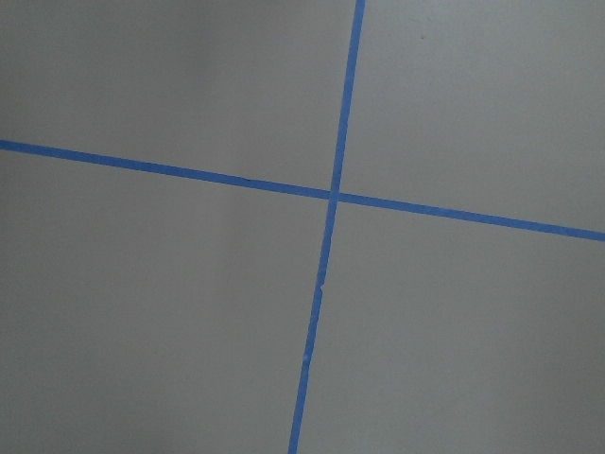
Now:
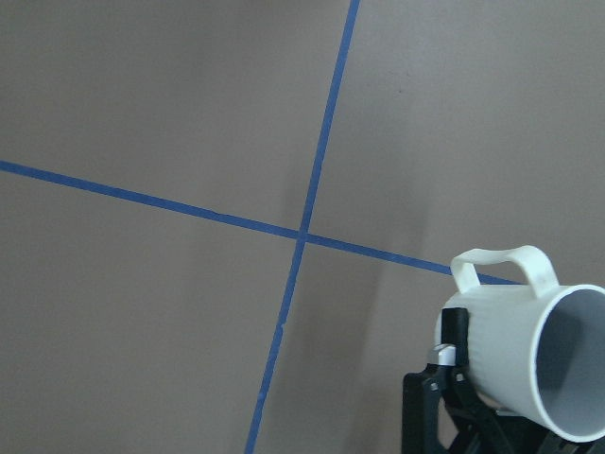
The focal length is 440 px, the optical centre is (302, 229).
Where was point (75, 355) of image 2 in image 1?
[123, 328]
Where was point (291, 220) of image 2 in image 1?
[321, 181]
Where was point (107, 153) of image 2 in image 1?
[135, 129]
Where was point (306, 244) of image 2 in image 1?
[339, 203]
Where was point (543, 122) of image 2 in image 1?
[578, 55]
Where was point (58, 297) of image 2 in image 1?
[101, 274]
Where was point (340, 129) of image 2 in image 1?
[364, 82]
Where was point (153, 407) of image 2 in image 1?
[202, 375]
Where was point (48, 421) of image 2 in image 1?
[104, 394]
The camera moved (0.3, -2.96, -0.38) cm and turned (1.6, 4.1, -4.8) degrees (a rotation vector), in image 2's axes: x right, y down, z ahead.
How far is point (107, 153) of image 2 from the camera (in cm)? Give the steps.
Same point in image 1: (135, 129)
Lens distortion: small
With the camera's turn undone = (135, 129) rotated by (-1.6, -4.1, 4.8) degrees = (108, 124)
Disparity in y = 124 − 153 = -29 px
Pixels from centre = 124 − 229 = -105 px
Depth = (focal length × move down − pixels from centre × move ahead) / disparity = (440 × (-2.96) − (-105) × (-0.38)) / (-29) = (-1302.4 − 39.9) / (-29) = -1342.3 / (-29) = 46.3 cm
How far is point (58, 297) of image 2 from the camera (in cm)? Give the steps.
Same point in image 1: (101, 274)
Lens distortion: small
With the camera's turn undone = (101, 274) rotated by (-1.6, -4.1, 4.8) degrees = (57, 269)
Disparity in y = 269 − 297 = -28 px
Pixels from centre = 269 − 229 = 40 px
Depth = (focal length × move down − pixels from centre × move ahead) / disparity = (440 × (-2.96) − 40 × (-0.38)) / (-28) = (-1302.4 − (-15.2)) / (-28) = -1287.2 / (-28) = 46.0 cm
